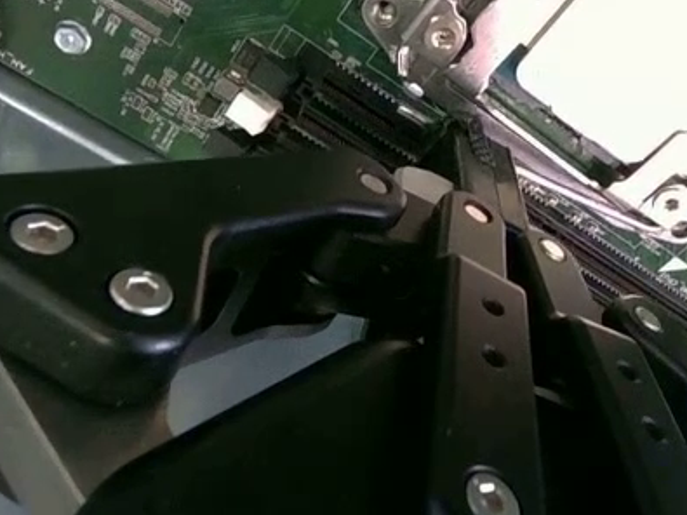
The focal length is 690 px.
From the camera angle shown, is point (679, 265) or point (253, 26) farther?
point (679, 265)

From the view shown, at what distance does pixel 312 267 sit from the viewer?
11.2 cm

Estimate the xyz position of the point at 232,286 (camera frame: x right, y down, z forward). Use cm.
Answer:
(-1.6, 0.4, 10.2)

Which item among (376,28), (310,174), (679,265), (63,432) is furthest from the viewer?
(679,265)

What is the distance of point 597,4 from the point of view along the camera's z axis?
131mm

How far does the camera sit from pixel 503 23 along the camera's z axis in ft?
0.452

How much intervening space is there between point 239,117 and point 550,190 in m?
0.078

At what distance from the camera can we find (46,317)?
0.073 metres

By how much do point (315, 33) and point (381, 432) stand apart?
0.333 ft

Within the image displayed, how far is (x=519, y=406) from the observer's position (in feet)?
0.256

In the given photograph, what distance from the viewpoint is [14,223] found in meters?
0.079

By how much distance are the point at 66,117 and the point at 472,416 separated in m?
0.133

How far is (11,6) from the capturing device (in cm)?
15.7

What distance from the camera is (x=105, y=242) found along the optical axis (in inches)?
3.21

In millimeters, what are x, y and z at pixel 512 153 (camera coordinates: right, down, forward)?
(40, -25, 160)

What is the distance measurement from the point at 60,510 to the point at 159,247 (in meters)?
0.030

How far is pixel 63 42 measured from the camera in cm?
16.0

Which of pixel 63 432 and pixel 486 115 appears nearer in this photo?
pixel 63 432

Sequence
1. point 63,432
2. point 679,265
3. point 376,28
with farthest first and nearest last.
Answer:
point 679,265 → point 376,28 → point 63,432

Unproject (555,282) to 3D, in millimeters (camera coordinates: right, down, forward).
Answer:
(36, 4, 114)

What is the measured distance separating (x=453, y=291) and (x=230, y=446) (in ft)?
0.122

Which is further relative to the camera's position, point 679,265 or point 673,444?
point 679,265

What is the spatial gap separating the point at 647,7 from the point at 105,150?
12.7 centimetres
